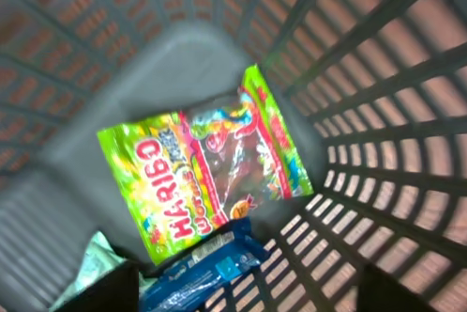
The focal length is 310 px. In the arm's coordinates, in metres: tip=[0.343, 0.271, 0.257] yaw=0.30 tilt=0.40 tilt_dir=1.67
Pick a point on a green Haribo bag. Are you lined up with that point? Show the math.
Green Haribo bag: at (202, 161)
Spot straight below the gripper: (225, 188)
Error right in the picture ~ -0.025 m
Error up in the picture ~ 0.029 m
Picture right, in the arm's axes = (cos(yaw), sin(yaw)) = (cos(0.30), sin(0.30)) = (0.955, 0.296)
Picture up, in the arm's axes = (-sin(yaw), cos(yaw)) = (-0.296, 0.955)
Move = error right * picture right + error up * picture up = -0.025 * (0.955, 0.296) + 0.029 * (-0.296, 0.955) = (-0.032, 0.020) m
New position = tip + move = (0.343, 0.271) + (-0.032, 0.020) = (0.311, 0.291) m
Distance to move = sqrt((-0.032)**2 + 0.020**2) = 0.038 m
Lined up (within 0.02 m)? 0.038 >= 0.02, so no
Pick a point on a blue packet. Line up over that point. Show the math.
Blue packet: at (197, 273)
Spot straight below the gripper: (225, 188)
Error right in the picture ~ -0.028 m
Error up in the picture ~ -0.080 m
Picture right, in the arm's axes = (cos(yaw), sin(yaw)) = (cos(0.30), sin(0.30)) = (0.955, 0.296)
Picture up, in the arm's axes = (-sin(yaw), cos(yaw)) = (-0.296, 0.955)
Move = error right * picture right + error up * picture up = -0.028 * (0.955, 0.296) + (-0.080) * (-0.296, 0.955) = (-0.003, -0.085) m
New position = tip + move = (0.343, 0.271) + (-0.003, -0.085) = (0.340, 0.186) m
Distance to move = sqrt((-0.003)**2 + (-0.085)**2) = 0.085 m
Already lined up (within 0.02 m)? 0.085 >= 0.02, so no
